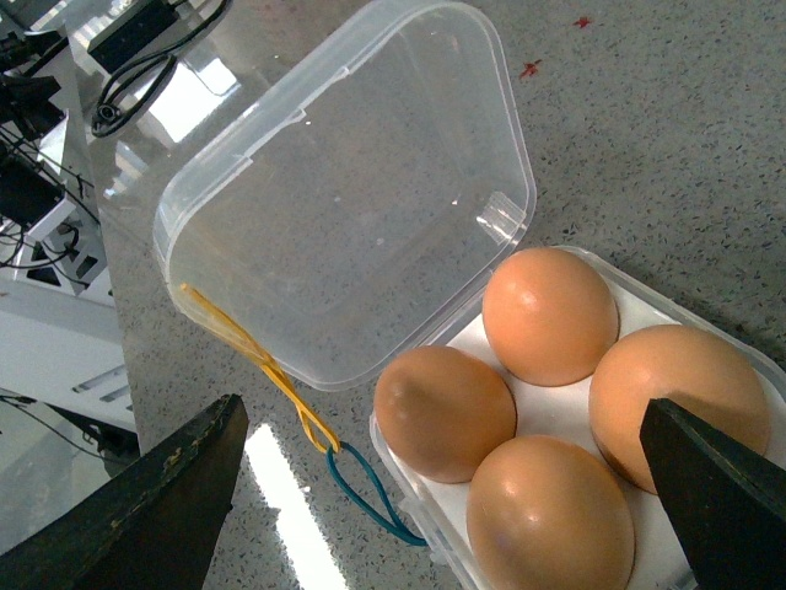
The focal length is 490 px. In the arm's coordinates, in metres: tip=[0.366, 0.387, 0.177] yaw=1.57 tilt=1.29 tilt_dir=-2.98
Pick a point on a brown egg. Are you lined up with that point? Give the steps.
Brown egg: at (432, 418)
Going straight down, the gripper lands at: (497, 478)
Offset right in the picture: about -0.018 m
Offset up in the picture: about 0.022 m
Picture right, in the arm's axes = (cos(yaw), sin(yaw)) = (cos(1.57), sin(1.57)) = (0.001, 1.000)
Picture up, in the arm's axes = (-sin(yaw), cos(yaw)) = (-1.000, 0.001)
Move = offset right * picture right + offset up * picture up = -0.018 * (0.001, 1.000) + 0.022 * (-1.000, 0.001) = (-0.022, -0.018) m
Goal = tip + move = (0.366, 0.387) + (-0.022, -0.018) = (0.344, 0.369) m
Length of the move = sqrt((-0.022)^2 + (-0.018)^2) = 0.028 m
Lined up (within 0.02 m)? 0.028 >= 0.02, so no
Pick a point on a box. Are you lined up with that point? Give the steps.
Box: at (421, 205)
Going straight down, the gripper lands at: (497, 478)
Offset right in the picture: about -0.035 m
Offset up in the picture: about 0.179 m
Picture right, in the arm's axes = (cos(yaw), sin(yaw)) = (cos(1.57), sin(1.57)) = (0.001, 1.000)
Picture up, in the arm's axes = (-sin(yaw), cos(yaw)) = (-1.000, 0.001)
Move = offset right * picture right + offset up * picture up = -0.035 * (0.001, 1.000) + 0.179 * (-1.000, 0.001) = (-0.179, -0.035) m
Goal = tip + move = (0.366, 0.387) + (-0.179, -0.035) = (0.187, 0.352) m
Length of the move = sqrt((-0.179)^2 + (-0.035)^2) = 0.182 m
Lined up (within 0.02 m)? 0.182 >= 0.02, so no
